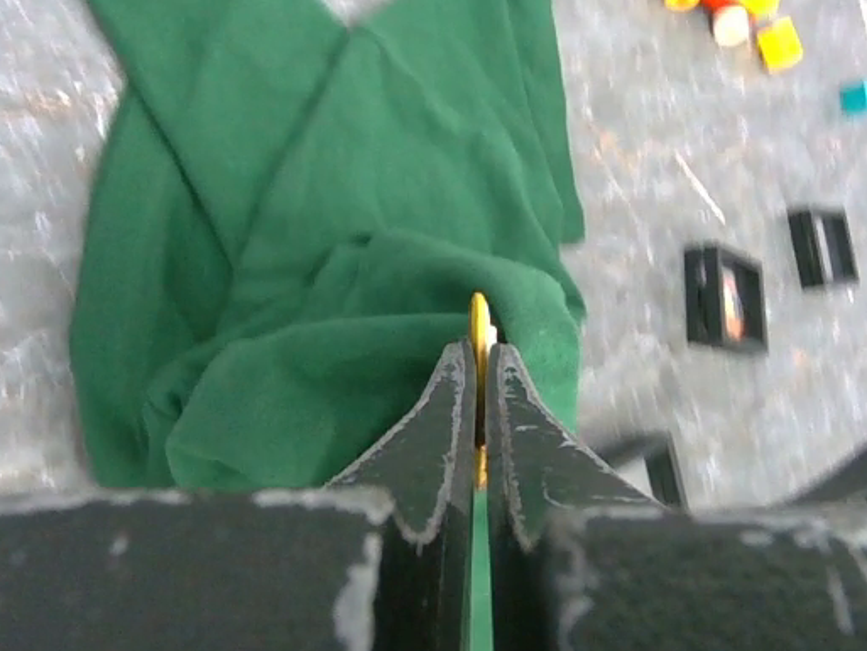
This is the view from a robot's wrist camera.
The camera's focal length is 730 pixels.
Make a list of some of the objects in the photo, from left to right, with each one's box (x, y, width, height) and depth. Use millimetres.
1. black plastic block: [684, 243, 83, 110], 487 mm
2. yellow cube: [755, 17, 48, 56], 627 mm
3. black plastic block: [788, 208, 71, 81], 623 mm

